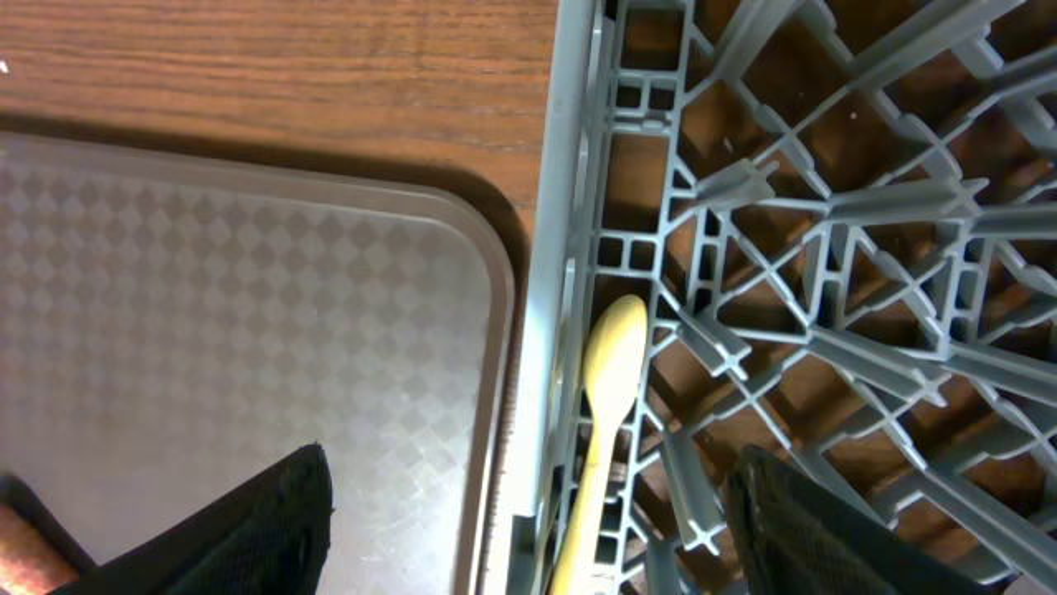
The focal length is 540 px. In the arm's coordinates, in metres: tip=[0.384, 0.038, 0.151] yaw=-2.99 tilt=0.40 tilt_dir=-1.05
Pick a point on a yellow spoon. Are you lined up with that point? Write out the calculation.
Yellow spoon: pixel (615, 354)
Spot straight below the gripper: (556, 401)
Error right in the image ≈ 0.017 m
Error up in the image ≈ 0.004 m
Image right, in the arm's axes = (cos(yaw), sin(yaw)) = (cos(-2.99), sin(-2.99)) = (-0.989, -0.151)
Image up, in the arm's axes = (-sin(yaw), cos(yaw)) = (0.151, -0.989)
Move = error right × image right + error up × image up = 0.017 × (-0.989, -0.151) + 0.004 × (0.151, -0.989) = (-0.016, -0.007) m
Target = tip + move = (0.384, 0.038) + (-0.016, -0.007) = (0.368, 0.031) m
Distance to move = √((-0.016)² + (-0.007)²) = 0.017 m
Lined up (within 0.02 m)? 0.017 < 0.02, so yes
